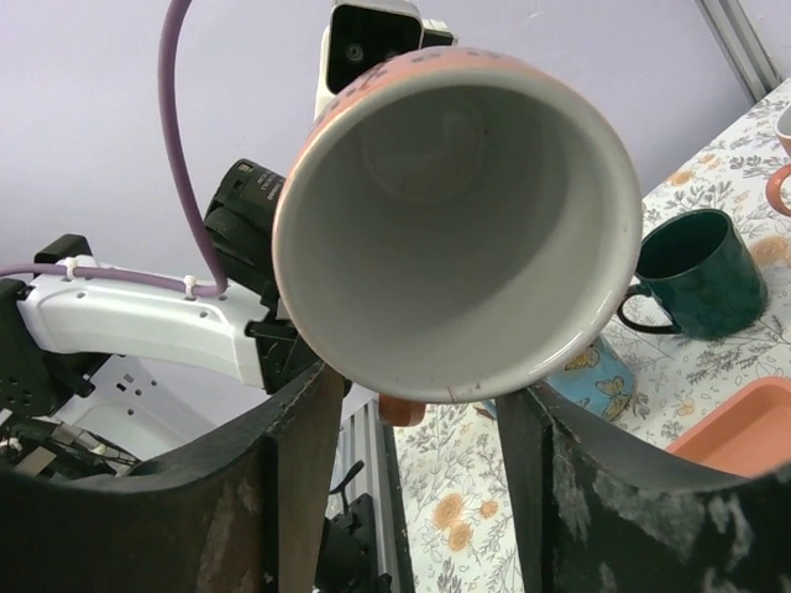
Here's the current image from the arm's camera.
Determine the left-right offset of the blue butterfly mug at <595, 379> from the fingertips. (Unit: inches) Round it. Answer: right by 6 inches
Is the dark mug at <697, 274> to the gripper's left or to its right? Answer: right
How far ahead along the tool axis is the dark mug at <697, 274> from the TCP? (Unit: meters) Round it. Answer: 0.21 meters
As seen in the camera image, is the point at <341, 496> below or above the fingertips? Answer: below
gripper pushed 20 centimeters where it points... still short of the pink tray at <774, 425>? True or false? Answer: false
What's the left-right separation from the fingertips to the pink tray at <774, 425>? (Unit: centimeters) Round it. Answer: right by 24 centimeters
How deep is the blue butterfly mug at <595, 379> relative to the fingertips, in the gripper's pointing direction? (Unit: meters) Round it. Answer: 0.17 meters
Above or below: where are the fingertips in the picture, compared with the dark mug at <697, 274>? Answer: below
